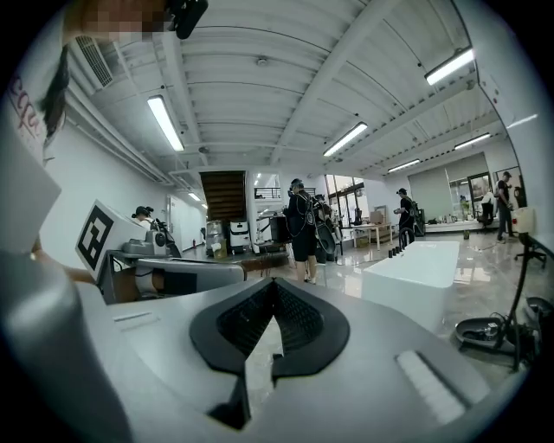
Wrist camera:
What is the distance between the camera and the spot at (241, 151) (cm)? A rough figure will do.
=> 277
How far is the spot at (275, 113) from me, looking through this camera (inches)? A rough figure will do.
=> 70
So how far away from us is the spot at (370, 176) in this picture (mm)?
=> 4472
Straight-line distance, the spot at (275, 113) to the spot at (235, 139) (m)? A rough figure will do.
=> 1.00
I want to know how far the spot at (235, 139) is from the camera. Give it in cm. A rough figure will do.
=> 233
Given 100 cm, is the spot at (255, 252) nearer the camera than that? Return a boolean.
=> False
